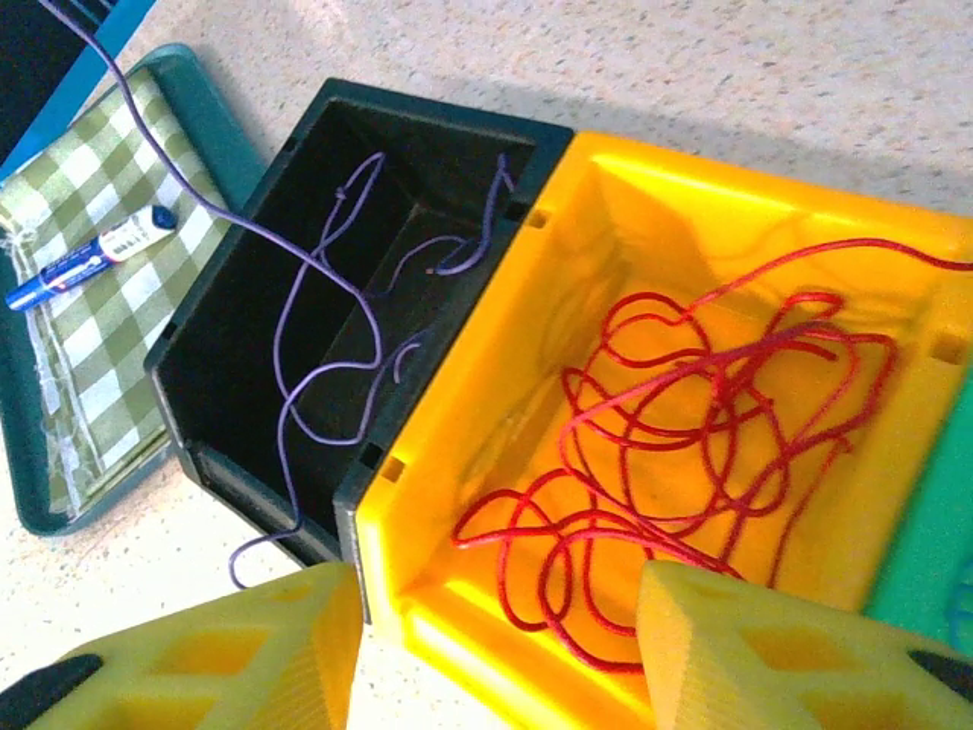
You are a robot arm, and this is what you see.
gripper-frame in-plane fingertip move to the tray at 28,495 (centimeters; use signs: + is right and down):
-25.7, 13.3
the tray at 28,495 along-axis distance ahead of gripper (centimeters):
19.2
